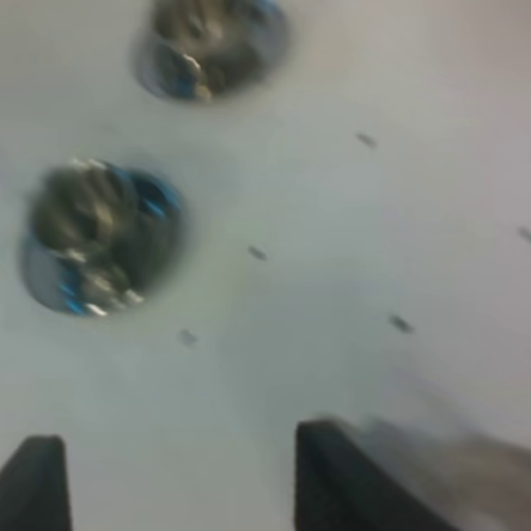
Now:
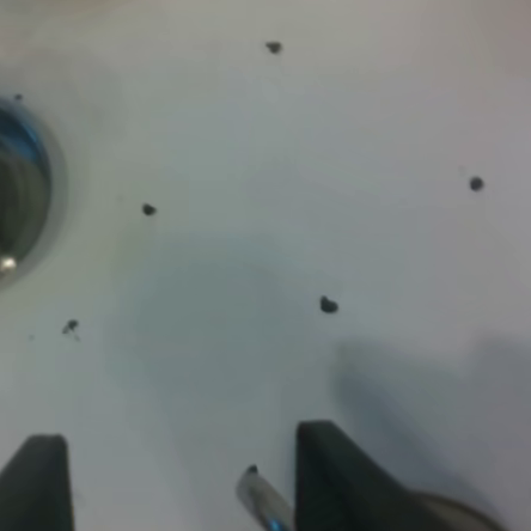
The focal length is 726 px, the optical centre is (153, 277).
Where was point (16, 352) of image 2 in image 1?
[144, 357]
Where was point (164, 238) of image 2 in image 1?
[268, 275]
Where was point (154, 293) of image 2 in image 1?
[258, 316]
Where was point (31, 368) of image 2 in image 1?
[156, 370]
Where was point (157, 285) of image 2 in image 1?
[261, 310]
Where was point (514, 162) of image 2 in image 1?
out of view
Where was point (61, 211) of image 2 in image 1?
[188, 253]
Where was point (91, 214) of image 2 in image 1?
[211, 256]
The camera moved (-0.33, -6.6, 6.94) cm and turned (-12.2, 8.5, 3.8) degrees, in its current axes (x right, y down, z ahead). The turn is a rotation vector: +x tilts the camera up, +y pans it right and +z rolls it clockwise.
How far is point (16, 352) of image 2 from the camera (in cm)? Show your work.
In image 1: (144, 357)
Lens distortion: small
Without the rotation = (144, 357) rotated by (12.2, -8.5, -3.8) degrees = (35, 206)
Shift in y = 206 − 352 = -146 px
Pixels from centre = 206 − 277 = -71 px
Depth = (focal length × move down − pixels from centre × move ahead) / shift = (726 × (-6.6) − (-71) × 6.94) / (-146) = (-4791.6 − (-492.74)) / (-146) = -4298.86 / (-146) = 29.4 cm
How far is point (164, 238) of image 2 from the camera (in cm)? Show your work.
In image 1: (268, 275)
Lens distortion: small
Without the rotation = (268, 275) rotated by (12.2, -8.5, -3.8) degrees = (155, 115)
Shift in y = 115 − 238 = -123 px
Pixels from centre = 115 − 277 = -162 px
Depth = (focal length × move down − pixels from centre × move ahead) / shift = (726 × (-6.6) − (-162) × 6.94) / (-123) = (-4791.6 − (-1124.28)) / (-123) = -3667.32 / (-123) = 29.8 cm
